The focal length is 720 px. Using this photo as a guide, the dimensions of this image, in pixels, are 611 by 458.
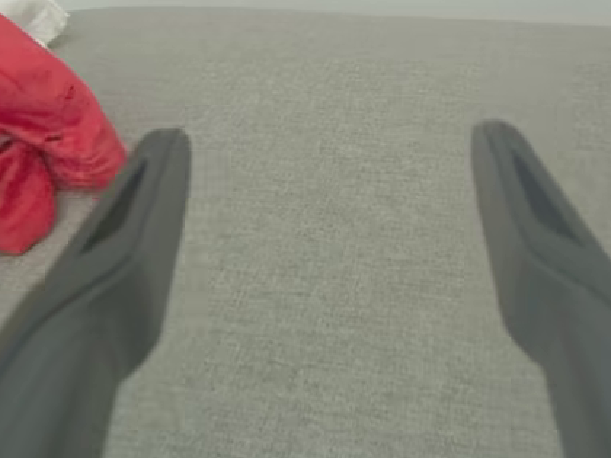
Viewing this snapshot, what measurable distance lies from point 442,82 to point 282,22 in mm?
146

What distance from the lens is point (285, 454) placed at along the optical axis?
23.1 centimetres

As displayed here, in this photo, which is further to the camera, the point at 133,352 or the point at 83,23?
the point at 83,23

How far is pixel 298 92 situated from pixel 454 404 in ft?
0.69

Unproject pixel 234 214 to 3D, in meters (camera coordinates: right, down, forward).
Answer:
(-0.029, -0.007, 0.311)

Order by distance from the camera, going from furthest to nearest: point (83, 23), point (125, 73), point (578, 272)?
point (83, 23) → point (125, 73) → point (578, 272)

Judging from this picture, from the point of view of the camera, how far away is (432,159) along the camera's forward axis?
32.9 cm

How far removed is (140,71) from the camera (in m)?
0.43

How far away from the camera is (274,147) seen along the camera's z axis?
13.69 inches

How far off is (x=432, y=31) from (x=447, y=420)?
0.959 feet

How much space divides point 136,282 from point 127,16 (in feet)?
1.53

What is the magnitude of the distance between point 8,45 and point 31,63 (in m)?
0.02

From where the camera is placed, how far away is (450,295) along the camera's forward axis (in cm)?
26.6

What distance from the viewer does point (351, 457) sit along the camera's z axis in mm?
228

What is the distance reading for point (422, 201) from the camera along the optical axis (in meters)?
0.31

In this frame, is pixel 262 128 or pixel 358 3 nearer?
pixel 262 128

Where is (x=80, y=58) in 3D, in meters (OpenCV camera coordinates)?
(-0.142, -0.108, 0.452)

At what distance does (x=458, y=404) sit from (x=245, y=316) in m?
0.08

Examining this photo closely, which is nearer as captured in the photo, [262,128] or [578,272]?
[578,272]

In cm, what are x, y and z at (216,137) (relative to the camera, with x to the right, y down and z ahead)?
(-4.4, -4.6, 35.8)

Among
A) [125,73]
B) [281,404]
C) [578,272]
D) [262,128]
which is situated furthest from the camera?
[125,73]

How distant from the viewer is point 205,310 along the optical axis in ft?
0.90

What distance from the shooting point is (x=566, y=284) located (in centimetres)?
7.6
